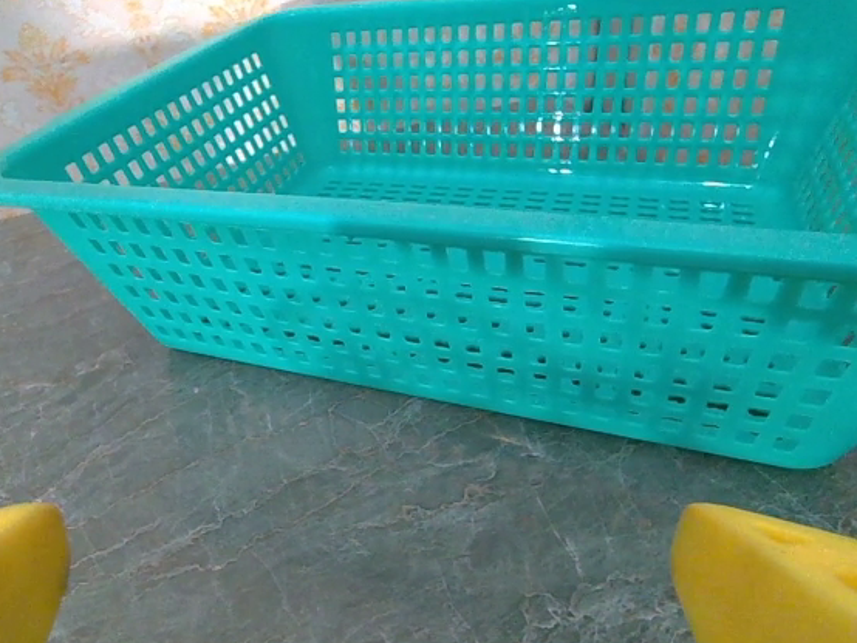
1. How far forward along the approach axis does the teal basket at pixel (412, 159) sit relative to the gripper's fingertips? Answer in cm. Number only.
33.5
2. Left of the end effector or right of it, where's the teal basket at pixel (412, 159)?
right
